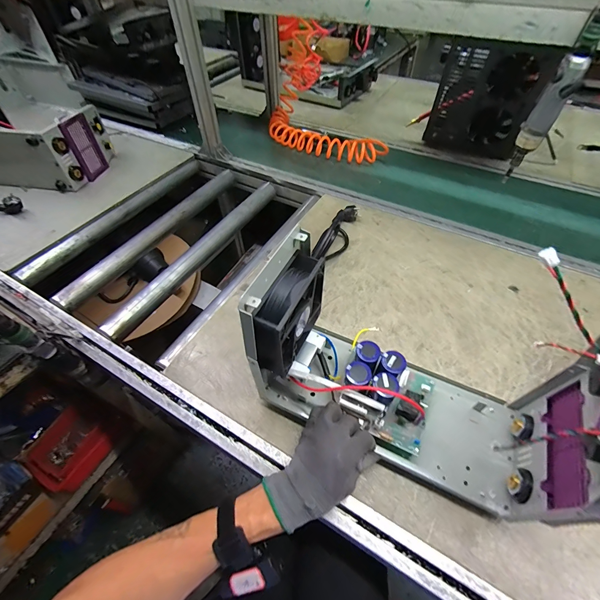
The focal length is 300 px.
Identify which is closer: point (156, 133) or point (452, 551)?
point (452, 551)

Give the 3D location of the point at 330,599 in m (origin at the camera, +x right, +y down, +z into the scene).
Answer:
(0.041, 0.408, 0.415)

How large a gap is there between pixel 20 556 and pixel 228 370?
2.242ft

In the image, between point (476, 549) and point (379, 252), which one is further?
point (379, 252)

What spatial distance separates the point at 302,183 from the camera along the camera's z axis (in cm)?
88.6

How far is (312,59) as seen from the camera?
1.11m

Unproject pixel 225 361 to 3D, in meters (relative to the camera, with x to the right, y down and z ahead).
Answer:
(-0.127, 0.106, 0.524)

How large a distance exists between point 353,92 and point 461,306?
1042mm

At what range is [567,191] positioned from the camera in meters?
0.85

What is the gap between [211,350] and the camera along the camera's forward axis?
21.04 inches

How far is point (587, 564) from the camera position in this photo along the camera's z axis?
35.3 cm

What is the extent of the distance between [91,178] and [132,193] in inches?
5.22

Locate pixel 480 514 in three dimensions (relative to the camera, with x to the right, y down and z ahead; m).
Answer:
(0.228, 0.272, 0.386)

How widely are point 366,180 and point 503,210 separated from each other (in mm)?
366

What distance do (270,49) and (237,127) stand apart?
0.26 meters

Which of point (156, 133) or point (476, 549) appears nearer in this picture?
point (476, 549)

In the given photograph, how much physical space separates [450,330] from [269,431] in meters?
0.36

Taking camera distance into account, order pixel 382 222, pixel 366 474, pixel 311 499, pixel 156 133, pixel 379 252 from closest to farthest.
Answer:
1. pixel 311 499
2. pixel 366 474
3. pixel 379 252
4. pixel 382 222
5. pixel 156 133

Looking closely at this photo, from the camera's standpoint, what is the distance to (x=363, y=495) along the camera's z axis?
1.309 ft

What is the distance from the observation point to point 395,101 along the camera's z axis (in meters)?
1.26

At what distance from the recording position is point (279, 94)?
1089mm

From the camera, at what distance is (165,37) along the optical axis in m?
1.30

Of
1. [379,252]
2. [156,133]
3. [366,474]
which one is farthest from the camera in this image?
[156,133]
